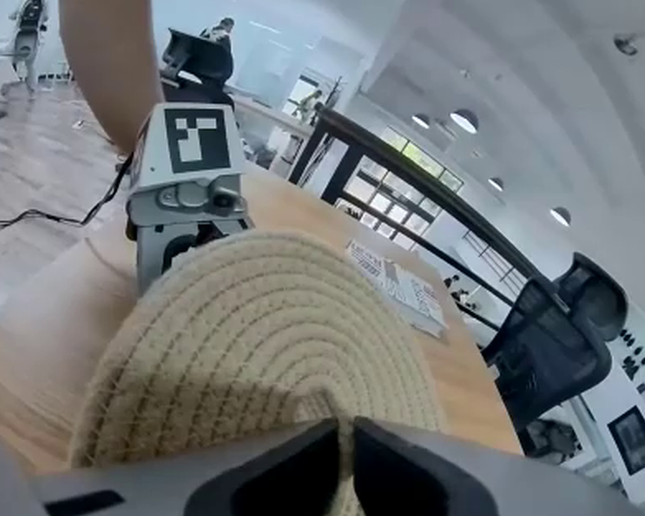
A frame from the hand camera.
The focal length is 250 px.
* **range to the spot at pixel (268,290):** 11 cm
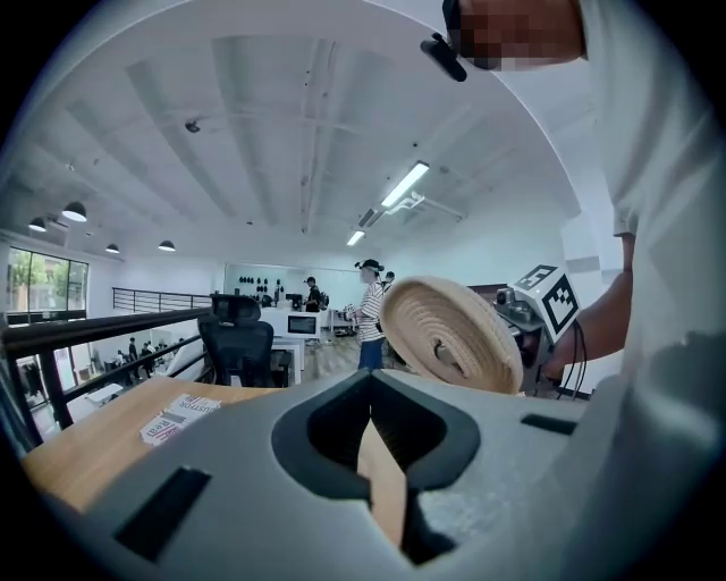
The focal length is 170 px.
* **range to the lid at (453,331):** 16 cm
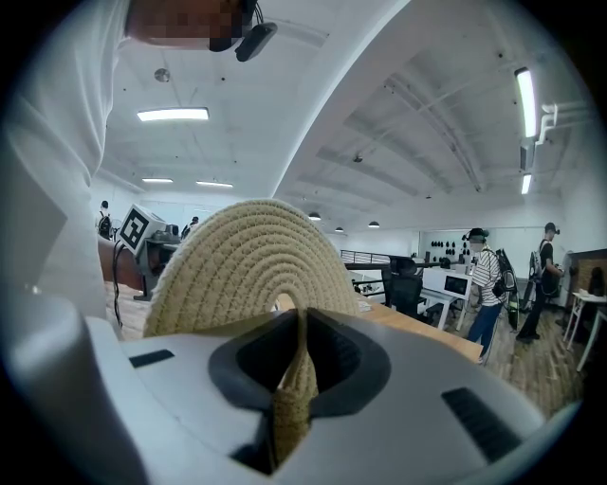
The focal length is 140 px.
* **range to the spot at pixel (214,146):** 317 cm
